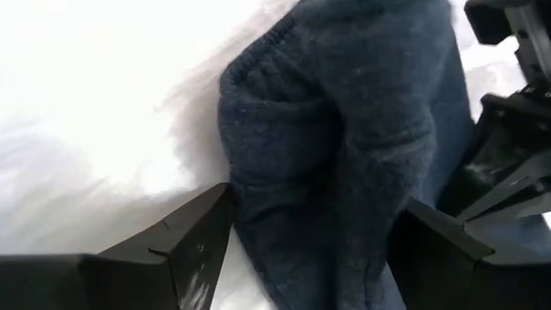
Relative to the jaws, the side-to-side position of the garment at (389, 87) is 2.4 cm right.
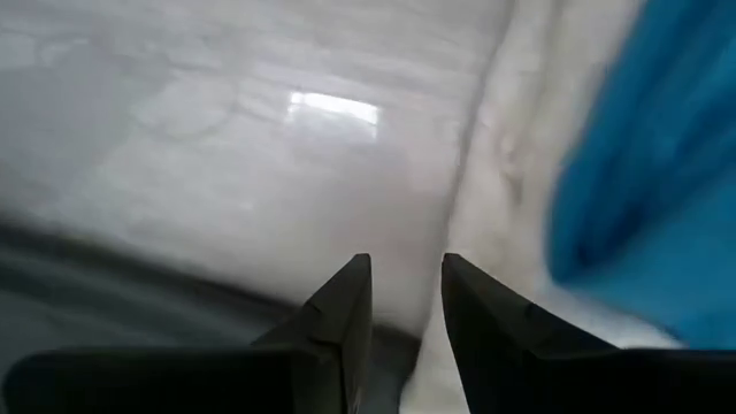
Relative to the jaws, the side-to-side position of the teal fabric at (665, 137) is 11.5 cm right.
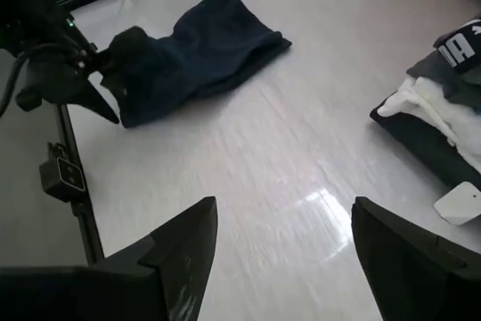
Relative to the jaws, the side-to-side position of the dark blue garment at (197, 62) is 11.4 cm left.
